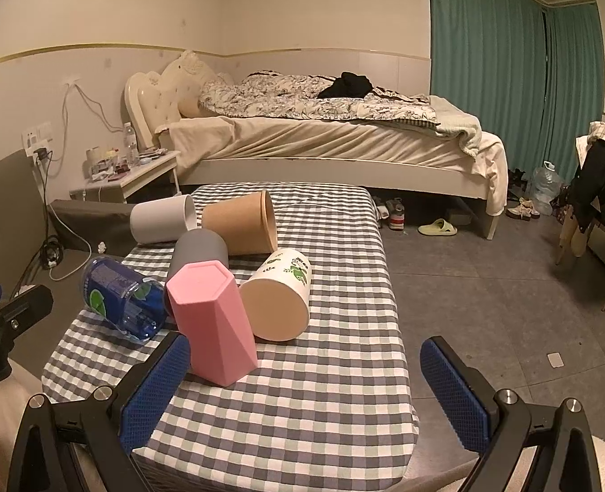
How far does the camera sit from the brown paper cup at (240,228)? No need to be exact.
0.33 meters
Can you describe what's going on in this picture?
A group of cup-like containers in different colours sits on a black and white checked cloth, with several of them lying on their sides. Two gripper jaws with blue pads reach in from the bottom of the view. Behind them are a bed with rumpled bedding, a small bedside table and green curtains.
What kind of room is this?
A bedroom
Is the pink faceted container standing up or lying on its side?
Standing up, slightly tilted
